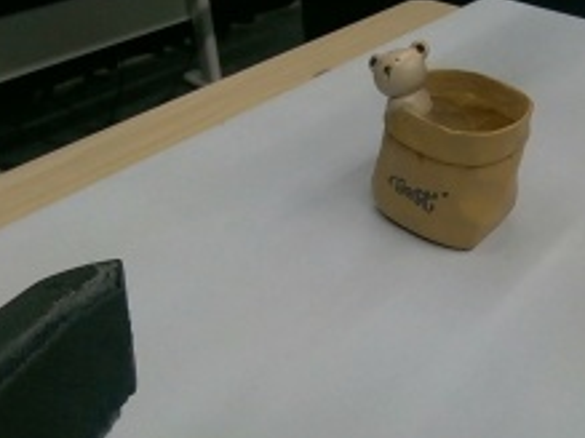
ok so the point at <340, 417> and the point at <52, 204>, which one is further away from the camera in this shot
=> the point at <52, 204>
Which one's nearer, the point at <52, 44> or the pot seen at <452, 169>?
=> the pot seen at <452, 169>
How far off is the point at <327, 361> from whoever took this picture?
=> 272 millimetres
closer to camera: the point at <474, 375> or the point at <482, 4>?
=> the point at <474, 375>
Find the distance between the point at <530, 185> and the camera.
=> 372 millimetres
